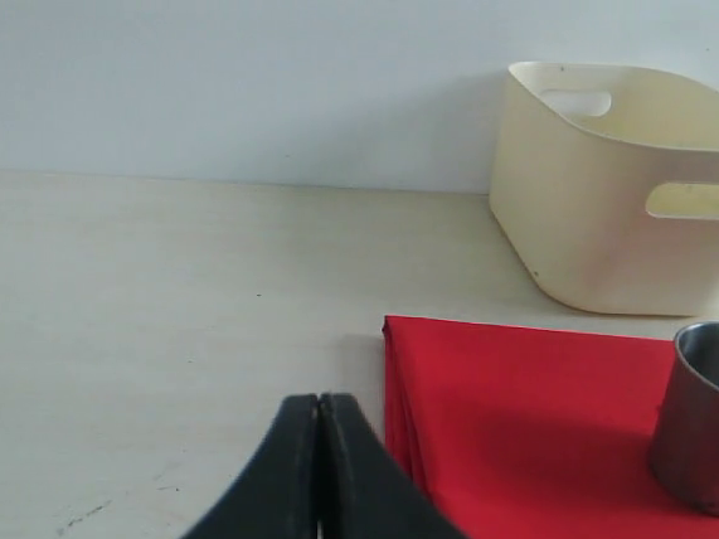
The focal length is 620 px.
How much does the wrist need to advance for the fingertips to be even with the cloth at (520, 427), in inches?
roughly 7.8 in
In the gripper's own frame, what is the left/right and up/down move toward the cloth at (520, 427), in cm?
right: 11.4 cm and down: 13.2 cm
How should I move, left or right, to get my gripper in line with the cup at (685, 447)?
right
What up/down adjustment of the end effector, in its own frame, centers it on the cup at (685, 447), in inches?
down: 4.5 in
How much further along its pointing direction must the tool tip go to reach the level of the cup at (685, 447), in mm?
roughly 156 mm
